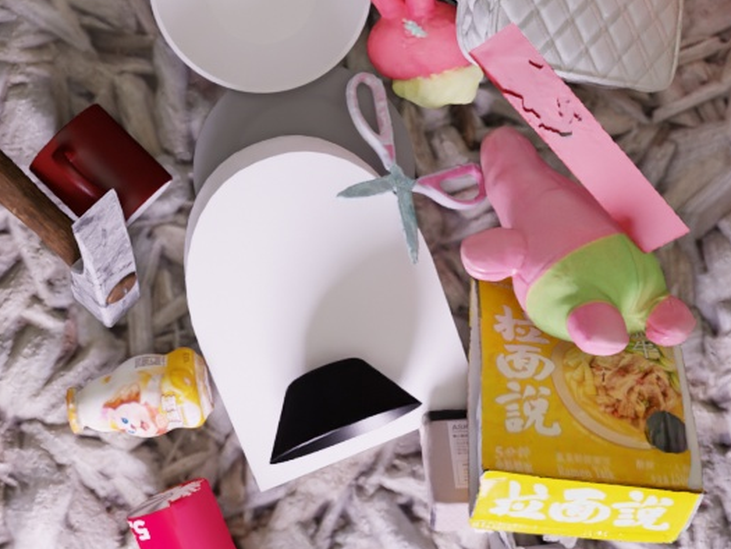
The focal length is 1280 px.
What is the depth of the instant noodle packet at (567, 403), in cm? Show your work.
Endpoints: (508, 280), (508, 533)
True size ≈ 19.5 cm
Size in the image = 533 - 280 = 253 px
Distance = focal length · true size / size in the image = 1280 · 19.5 / 253 = 98.7 cm
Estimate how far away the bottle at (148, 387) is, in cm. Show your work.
Endpoints: (67, 412), (210, 386)
True size ≈ 11.4 cm
Size in the image = √((210 - 67)² + (412 - 386)²) = 145 px
Distance = focal length · true size / size in the image = 1280 · 11.4 / 145 = 100.6 cm
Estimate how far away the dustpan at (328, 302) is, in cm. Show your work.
Endpoints: (252, 145), (373, 447)
True size ≈ 25.9 cm
Size in the image = √((373 - 252)² + (447 - 145)²) = 325 px
Distance = focal length · true size / size in the image = 1280 · 25.9 / 325 = 102.0 cm
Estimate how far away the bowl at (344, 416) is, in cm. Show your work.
Endpoints: (269, 462), (419, 400)
True size ≈ 12.4 cm
Size in the image = √((419 - 269)² + (462 - 400)²) = 162 px
Distance = focal length · true size / size in the image = 1280 · 12.4 / 162 = 98.0 cm
